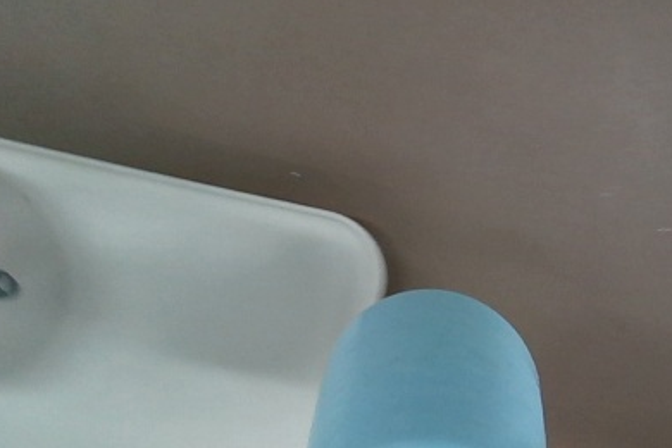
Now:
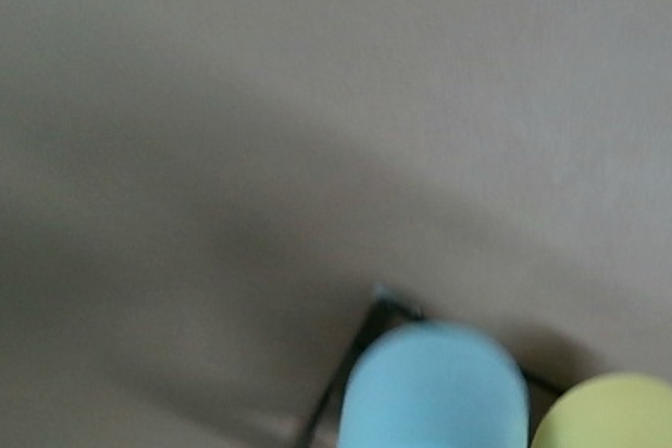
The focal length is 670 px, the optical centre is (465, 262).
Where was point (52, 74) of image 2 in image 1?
hidden
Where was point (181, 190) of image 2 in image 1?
[604, 416]
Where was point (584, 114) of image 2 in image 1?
out of view
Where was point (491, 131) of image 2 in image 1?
out of view
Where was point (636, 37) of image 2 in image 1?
out of view
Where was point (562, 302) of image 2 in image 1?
out of view
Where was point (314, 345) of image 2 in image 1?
out of view
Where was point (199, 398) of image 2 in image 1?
out of view
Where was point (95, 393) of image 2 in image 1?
out of view
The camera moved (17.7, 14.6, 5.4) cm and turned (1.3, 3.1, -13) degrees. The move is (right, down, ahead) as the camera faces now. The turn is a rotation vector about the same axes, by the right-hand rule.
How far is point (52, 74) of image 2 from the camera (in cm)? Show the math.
Match in image 1: hidden, so can't triangulate
Estimated depth: about 31.7 cm
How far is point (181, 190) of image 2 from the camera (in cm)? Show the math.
Match in image 1: (604, 416)
Lens distortion: small
Corrected for the turn = (604, 416) rotated by (-1.3, -3.1, 13) degrees = (528, 454)
Disparity in x = 528 - 181 = 347 px
Pixels from centre = 528 - 465 = 63 px
Depth = (focal length * move right - pixels from centre * move ahead) / disparity = (670 * 17.7 - 63 * 5.4) / 347 = (11859 - 340.2) / 347 = 11518.8 / 347 = 33.2 cm
